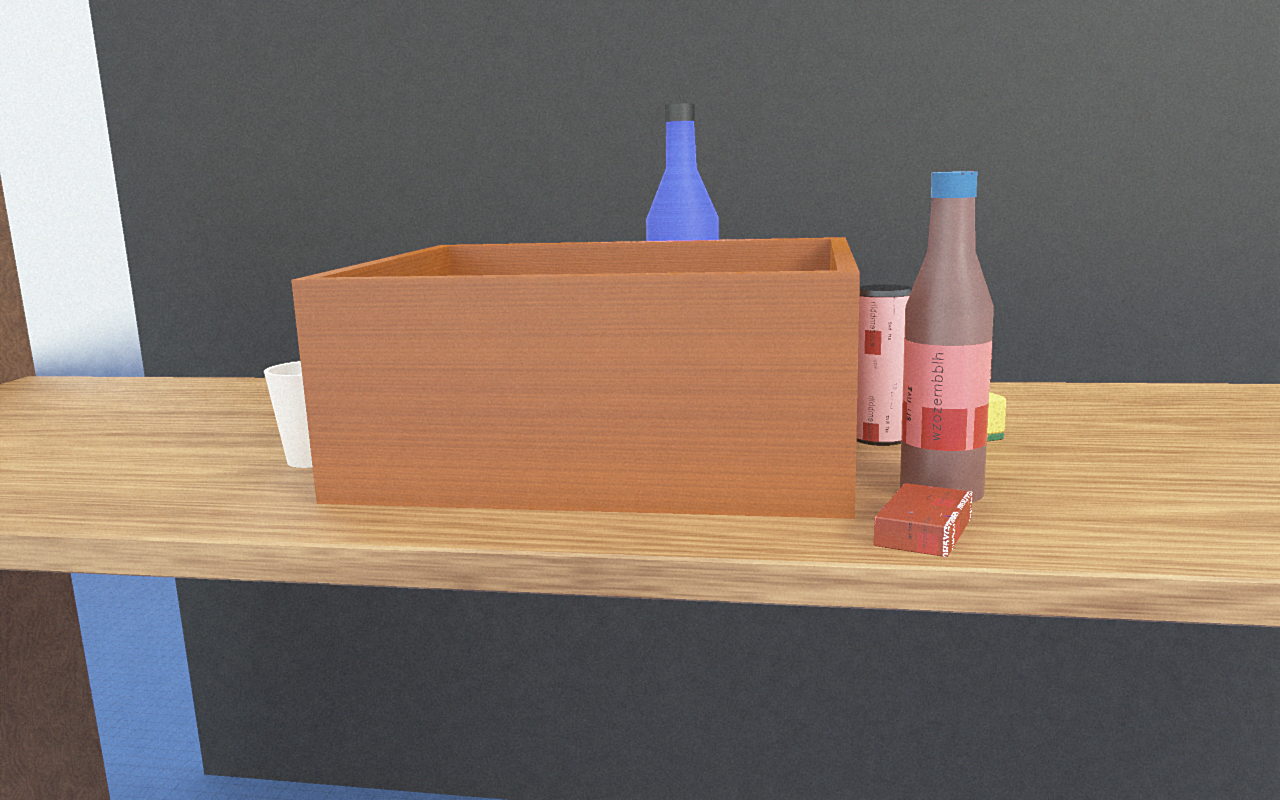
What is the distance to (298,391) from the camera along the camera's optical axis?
2.708 feet

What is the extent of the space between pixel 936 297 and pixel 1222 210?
2.521 feet

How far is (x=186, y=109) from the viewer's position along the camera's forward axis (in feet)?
4.693

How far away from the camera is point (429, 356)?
0.712 metres

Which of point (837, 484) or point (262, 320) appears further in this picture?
point (262, 320)

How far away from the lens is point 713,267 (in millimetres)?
950

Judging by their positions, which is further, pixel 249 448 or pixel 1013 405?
pixel 1013 405

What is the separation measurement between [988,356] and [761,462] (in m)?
0.176

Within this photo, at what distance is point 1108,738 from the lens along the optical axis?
4.634 feet

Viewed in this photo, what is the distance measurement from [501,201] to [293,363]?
573mm

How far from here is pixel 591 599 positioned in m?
1.501

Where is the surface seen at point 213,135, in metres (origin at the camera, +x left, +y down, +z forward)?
(0.614, -0.381, 1.433)

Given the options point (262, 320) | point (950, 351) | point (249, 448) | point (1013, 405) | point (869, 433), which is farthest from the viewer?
point (262, 320)

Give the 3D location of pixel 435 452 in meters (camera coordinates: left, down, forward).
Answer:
(0.150, 0.038, 0.729)

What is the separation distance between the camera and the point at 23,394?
3.877 ft

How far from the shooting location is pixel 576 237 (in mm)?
1376

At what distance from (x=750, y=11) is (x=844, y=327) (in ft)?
2.483
